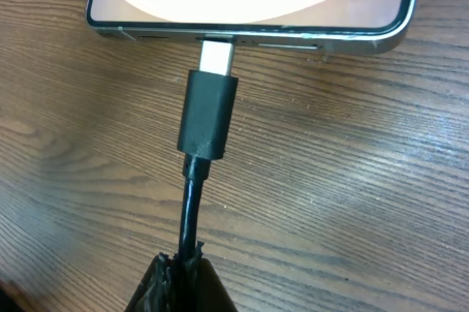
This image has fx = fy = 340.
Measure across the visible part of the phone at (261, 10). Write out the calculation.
True size ≈ 7.7 cm
Edge pixels: (87, 10), (412, 10)
Size in pixels = 412 - 87 = 325 px
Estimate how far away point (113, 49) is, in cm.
36.2
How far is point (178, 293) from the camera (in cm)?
7.7
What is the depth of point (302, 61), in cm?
25.9
